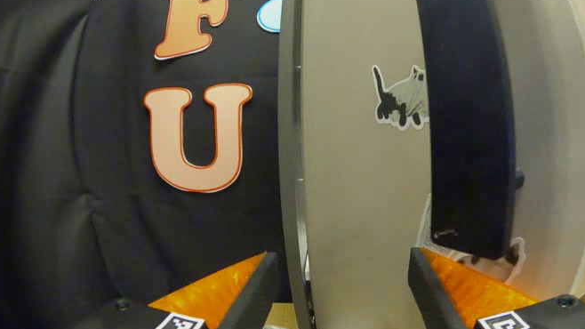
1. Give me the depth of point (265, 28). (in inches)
Somewhere near 26.1 in.
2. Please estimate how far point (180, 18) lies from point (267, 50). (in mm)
Approximately 316 mm.
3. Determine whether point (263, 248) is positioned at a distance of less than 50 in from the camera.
Yes.
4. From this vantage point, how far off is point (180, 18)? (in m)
Close to 0.687 m.
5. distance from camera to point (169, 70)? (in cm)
The camera is 69.0 cm from point (169, 70).
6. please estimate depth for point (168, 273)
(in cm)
Roughly 81.8 cm.
